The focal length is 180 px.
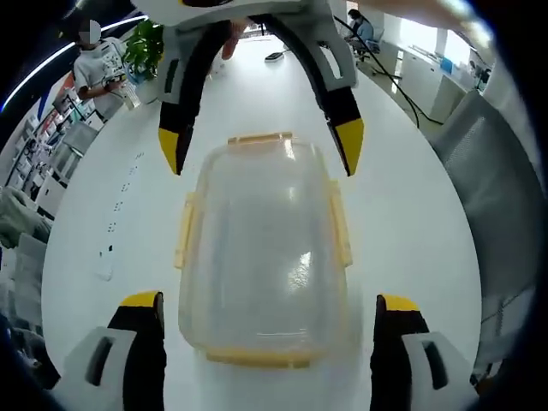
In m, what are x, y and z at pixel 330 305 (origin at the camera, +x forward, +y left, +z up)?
(0.144, -0.054, -0.085)

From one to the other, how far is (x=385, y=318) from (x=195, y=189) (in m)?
0.24

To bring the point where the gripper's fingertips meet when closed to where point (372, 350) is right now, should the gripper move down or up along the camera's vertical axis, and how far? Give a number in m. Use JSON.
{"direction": "down", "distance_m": 0.084}

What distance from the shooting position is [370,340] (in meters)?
0.12

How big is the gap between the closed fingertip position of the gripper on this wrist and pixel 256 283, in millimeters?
46

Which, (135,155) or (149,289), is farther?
(135,155)

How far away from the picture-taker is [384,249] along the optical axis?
0.16 metres

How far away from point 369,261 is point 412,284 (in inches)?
2.45

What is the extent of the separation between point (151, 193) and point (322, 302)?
284 mm

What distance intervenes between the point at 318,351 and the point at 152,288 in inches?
7.81

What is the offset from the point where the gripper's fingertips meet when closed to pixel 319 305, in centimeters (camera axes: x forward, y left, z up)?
(2.1, -4.6, -3.5)

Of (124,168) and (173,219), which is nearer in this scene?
(173,219)

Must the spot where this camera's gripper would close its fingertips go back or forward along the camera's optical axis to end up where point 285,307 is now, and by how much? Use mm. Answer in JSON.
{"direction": "forward", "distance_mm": 26}

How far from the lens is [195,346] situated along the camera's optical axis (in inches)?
5.34

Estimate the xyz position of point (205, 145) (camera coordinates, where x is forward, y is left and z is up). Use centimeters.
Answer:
(27.8, 11.1, 11.2)

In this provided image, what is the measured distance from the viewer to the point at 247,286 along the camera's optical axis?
6.47 inches

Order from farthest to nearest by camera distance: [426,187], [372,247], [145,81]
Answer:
1. [145,81]
2. [426,187]
3. [372,247]

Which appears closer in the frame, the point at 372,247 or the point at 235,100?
the point at 372,247

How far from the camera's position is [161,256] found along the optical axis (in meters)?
0.19

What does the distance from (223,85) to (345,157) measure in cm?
47.6

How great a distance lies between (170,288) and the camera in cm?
17.2

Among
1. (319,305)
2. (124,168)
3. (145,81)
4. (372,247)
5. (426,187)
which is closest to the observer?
(319,305)

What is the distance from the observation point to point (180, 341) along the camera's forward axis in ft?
0.46

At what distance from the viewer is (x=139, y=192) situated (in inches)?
9.97

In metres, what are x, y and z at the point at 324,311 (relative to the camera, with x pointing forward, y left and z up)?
(0.142, -0.047, -0.090)

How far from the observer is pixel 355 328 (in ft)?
0.43

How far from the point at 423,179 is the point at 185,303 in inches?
13.83
